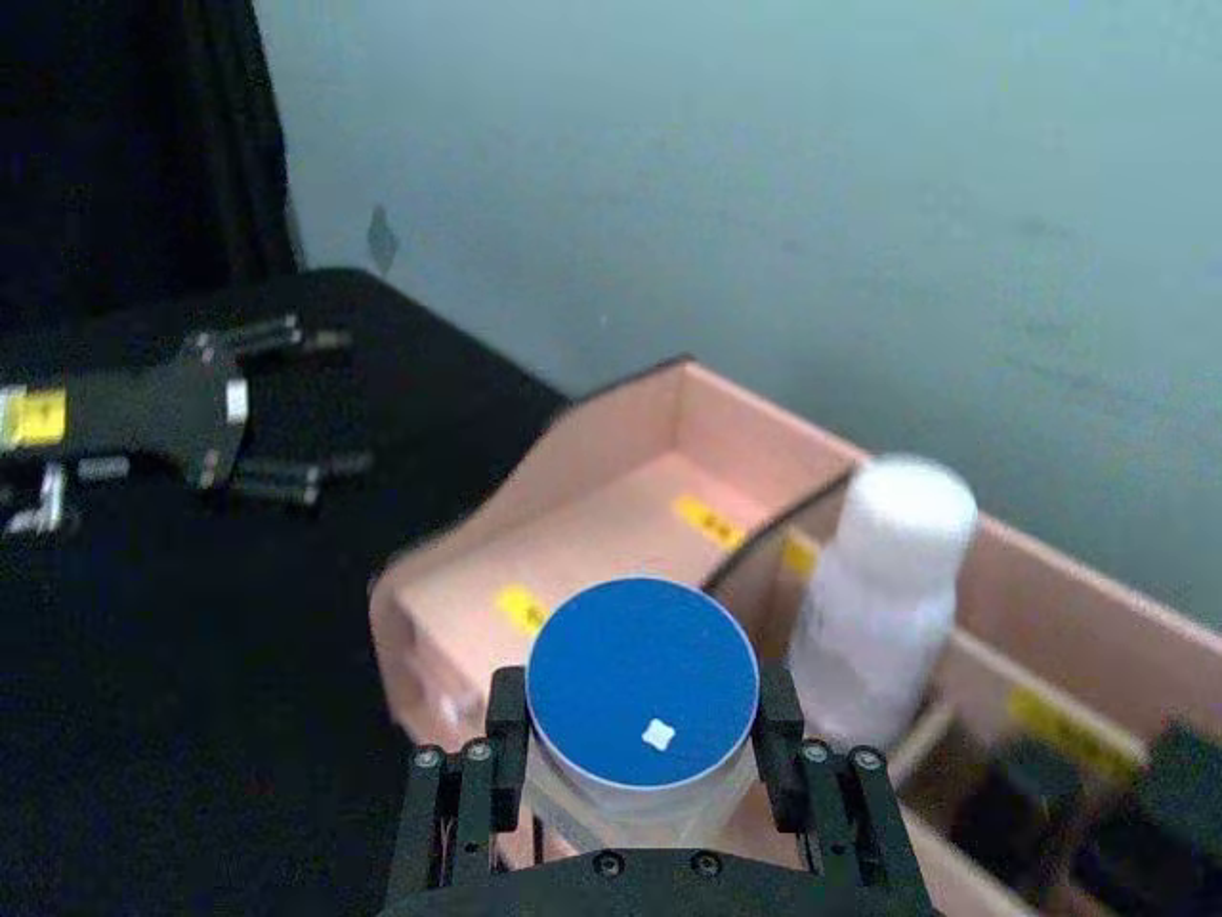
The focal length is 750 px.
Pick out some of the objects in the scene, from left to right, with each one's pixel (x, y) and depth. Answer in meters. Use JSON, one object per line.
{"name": "black plastic part", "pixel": [506, 723], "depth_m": 0.128}
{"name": "black plastic part", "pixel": [778, 730], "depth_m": 0.129}
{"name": "white plastic bottle", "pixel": [877, 614], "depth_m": 0.217}

